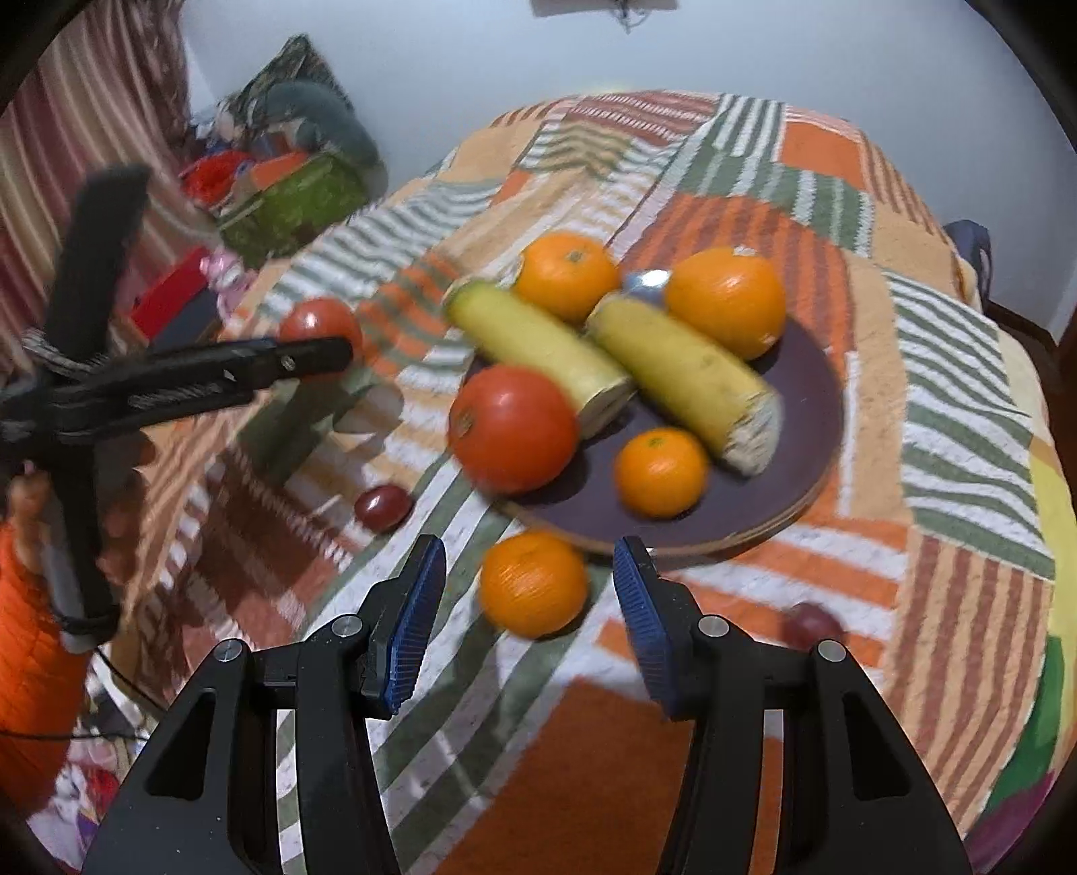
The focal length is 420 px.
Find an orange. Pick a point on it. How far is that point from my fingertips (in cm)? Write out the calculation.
Where the fingertips would meet: at (529, 561), depth ≈ 12.9 cm
Orange: at (534, 583), depth ≈ 12.5 cm
Ahead = object depth − fingertip depth = 12.5 − 12.9 = -0.4 cm
Right of the fingertips ≈ 0.1 cm
Down from the fingertips ≈ 0.6 cm
Total distance = √(ahead² + right² + down²) = √((-0.4)² + 0.1² + 0.6²) = 0.7 cm
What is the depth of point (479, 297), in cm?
20.5
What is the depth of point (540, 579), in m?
0.13
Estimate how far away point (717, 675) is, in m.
0.06
